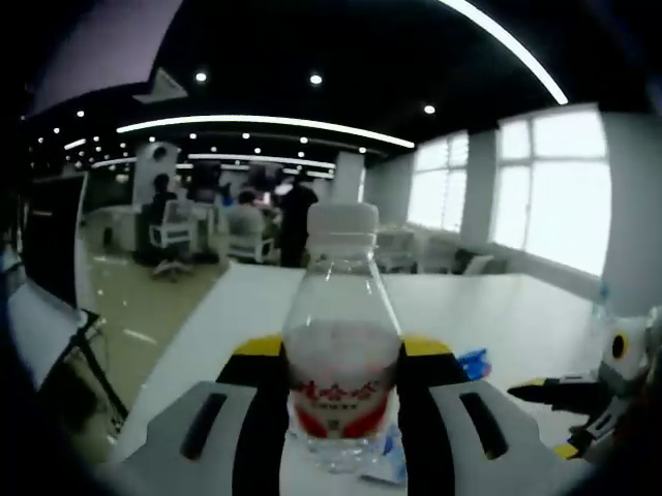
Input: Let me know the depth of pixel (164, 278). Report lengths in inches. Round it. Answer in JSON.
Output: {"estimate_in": 92}
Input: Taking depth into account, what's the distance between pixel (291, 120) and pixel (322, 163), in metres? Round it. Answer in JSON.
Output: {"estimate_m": 2.03}
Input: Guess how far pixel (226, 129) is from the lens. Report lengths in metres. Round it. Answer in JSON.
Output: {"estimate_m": 4.18}
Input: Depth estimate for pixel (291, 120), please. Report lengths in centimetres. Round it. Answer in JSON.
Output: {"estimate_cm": 353}
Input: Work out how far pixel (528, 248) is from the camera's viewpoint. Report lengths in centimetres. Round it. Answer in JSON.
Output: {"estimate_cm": 189}
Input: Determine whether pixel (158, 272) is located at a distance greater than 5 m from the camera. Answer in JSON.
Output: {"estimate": false}
